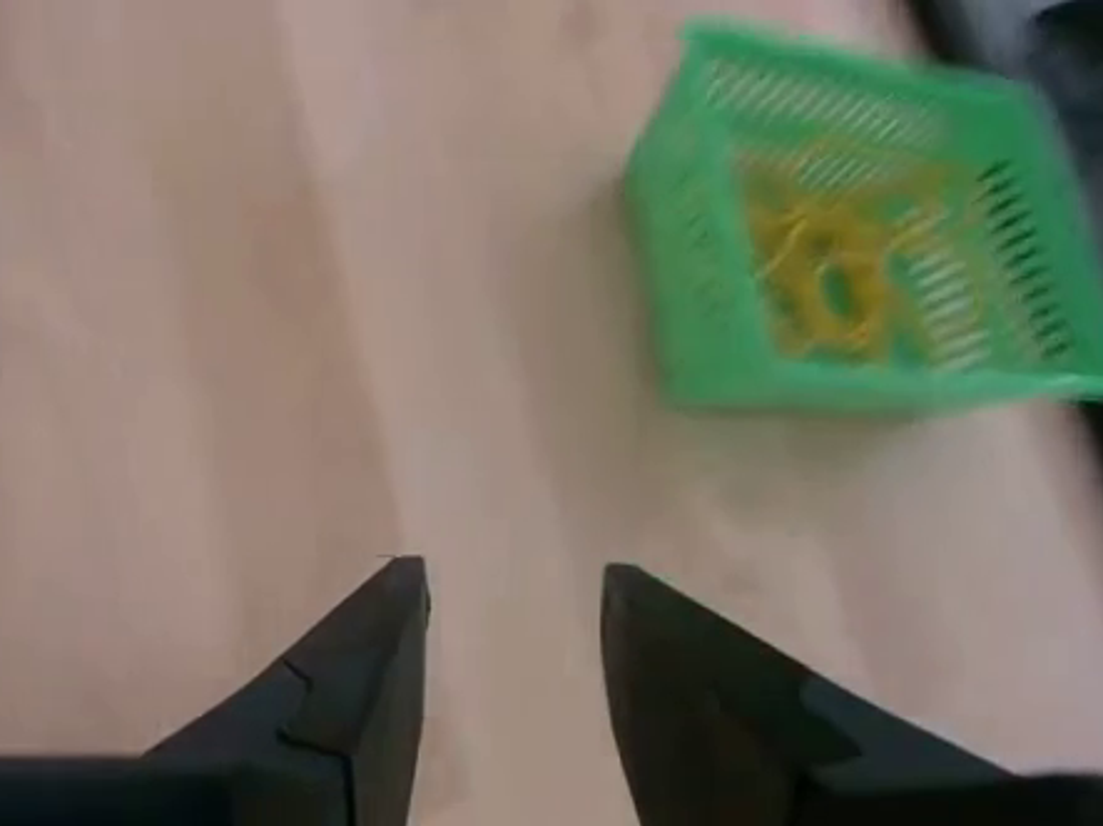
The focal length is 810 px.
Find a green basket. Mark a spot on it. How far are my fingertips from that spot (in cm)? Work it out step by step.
Where the fingertips would meet: at (524, 590), depth ≈ 10.9 cm
Green basket: at (907, 148), depth ≈ 29.2 cm
Ahead = object depth - fingertip depth = 29.2 - 10.9 = 18.3 cm
Right of the fingertips ≈ 15.8 cm
Down from the fingertips ≈ -13.0 cm
Distance = √(ahead² + right² + down²) = √(18.3² + 15.8² + (-13.0)²) = 27.5 cm
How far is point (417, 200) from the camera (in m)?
0.249
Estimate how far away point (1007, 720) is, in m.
0.274
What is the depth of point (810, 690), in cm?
7.0
